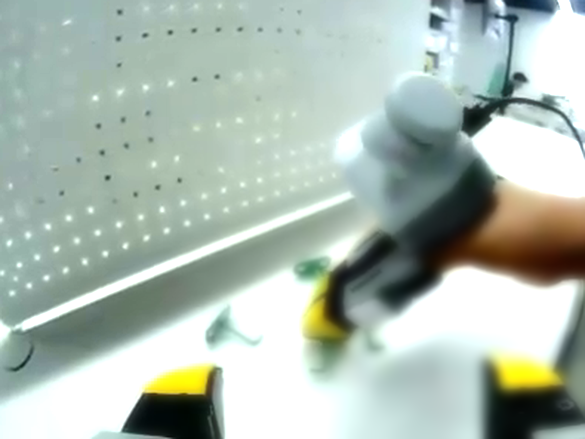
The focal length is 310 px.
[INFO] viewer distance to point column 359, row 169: 14.7 centimetres
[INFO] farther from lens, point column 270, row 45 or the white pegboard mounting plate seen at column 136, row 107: point column 270, row 45
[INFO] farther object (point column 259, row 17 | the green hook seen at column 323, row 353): point column 259, row 17
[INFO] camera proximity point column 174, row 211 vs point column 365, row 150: point column 365, row 150
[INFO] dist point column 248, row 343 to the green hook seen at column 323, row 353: 6.7 centimetres
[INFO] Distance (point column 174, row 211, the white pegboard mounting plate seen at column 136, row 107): 12.0 centimetres
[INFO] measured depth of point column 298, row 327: 28.0 centimetres
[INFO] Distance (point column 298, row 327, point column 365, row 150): 19.3 centimetres
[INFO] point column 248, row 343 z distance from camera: 26.4 centimetres
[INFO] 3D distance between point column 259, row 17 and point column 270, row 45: 3.7 centimetres
